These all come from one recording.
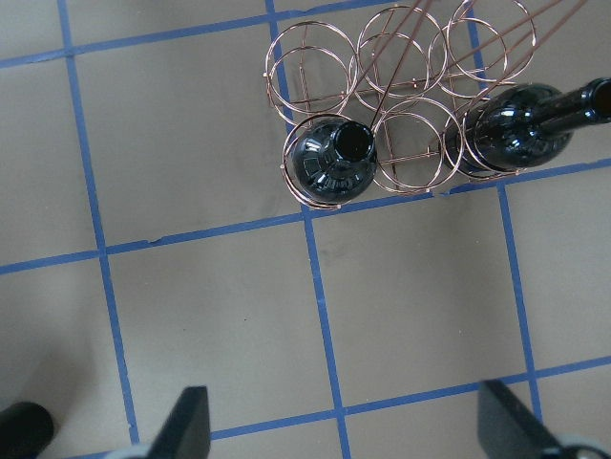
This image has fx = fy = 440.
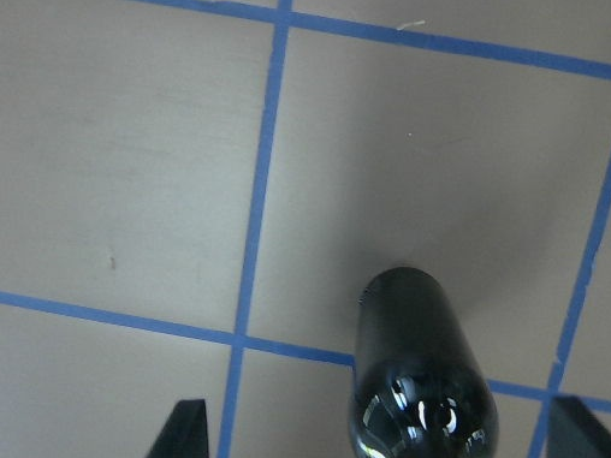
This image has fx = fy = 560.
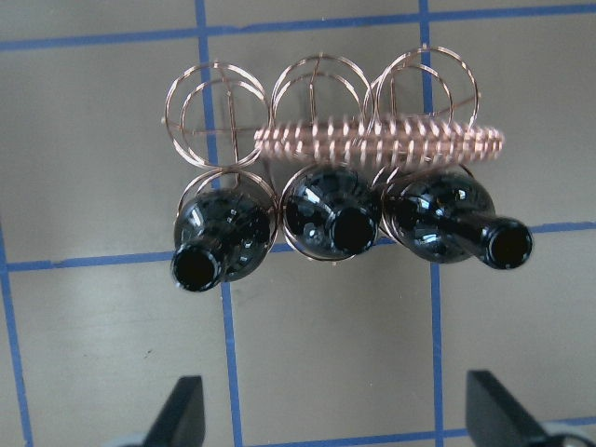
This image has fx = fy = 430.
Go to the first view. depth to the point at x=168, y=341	0.525 m
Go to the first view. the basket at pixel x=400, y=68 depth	0.535 m
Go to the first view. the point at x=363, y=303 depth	0.534 m
